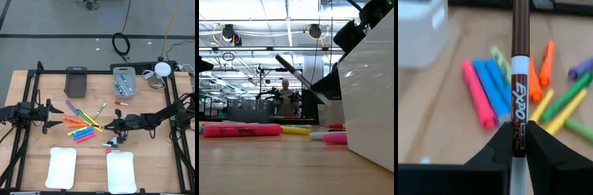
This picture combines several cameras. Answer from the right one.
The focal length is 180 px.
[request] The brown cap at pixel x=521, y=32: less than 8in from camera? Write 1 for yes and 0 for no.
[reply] 1
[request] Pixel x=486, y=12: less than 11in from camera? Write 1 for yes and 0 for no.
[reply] 0
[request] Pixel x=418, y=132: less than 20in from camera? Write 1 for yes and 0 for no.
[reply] 1
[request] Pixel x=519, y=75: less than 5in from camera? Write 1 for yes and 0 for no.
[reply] 1
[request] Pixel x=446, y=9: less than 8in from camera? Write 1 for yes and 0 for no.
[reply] 0
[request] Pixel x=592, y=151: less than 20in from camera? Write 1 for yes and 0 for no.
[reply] 1
